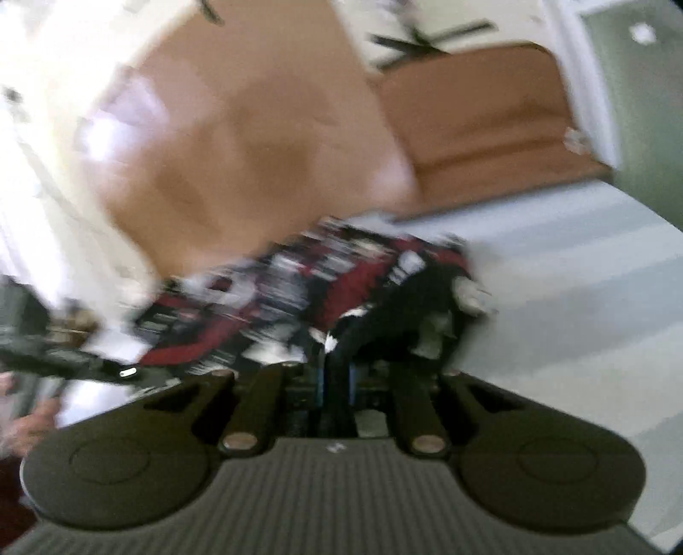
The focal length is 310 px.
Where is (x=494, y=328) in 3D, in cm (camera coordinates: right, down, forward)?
(10.8, 3.6, 19.2)

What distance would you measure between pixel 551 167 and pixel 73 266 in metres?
1.169

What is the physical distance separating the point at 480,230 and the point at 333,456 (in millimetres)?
311

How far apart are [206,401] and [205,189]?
0.690m

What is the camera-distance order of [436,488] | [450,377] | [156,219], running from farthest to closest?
[156,219] → [450,377] → [436,488]

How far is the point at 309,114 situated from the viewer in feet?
1.821

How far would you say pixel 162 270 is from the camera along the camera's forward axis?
32.25 inches

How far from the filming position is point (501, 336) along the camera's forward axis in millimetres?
184

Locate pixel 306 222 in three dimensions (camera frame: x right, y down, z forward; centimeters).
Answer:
(-5.9, -11.2, 66.6)

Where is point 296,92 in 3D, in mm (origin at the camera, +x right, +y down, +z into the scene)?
(-71, -352, 537)

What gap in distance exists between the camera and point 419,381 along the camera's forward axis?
83 millimetres

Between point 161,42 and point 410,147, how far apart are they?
0.615 m

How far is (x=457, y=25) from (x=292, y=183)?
466 mm

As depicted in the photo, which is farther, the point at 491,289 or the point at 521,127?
the point at 521,127

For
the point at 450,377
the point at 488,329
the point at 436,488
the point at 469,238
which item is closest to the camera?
the point at 436,488

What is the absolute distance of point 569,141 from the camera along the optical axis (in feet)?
1.373

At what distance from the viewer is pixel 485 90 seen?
0.456 meters

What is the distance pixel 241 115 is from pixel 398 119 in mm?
311

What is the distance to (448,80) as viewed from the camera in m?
0.464

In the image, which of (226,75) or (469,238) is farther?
(226,75)

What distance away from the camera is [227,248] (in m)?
0.736

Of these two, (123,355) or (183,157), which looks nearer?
(123,355)

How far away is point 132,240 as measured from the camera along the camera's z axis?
2.537ft
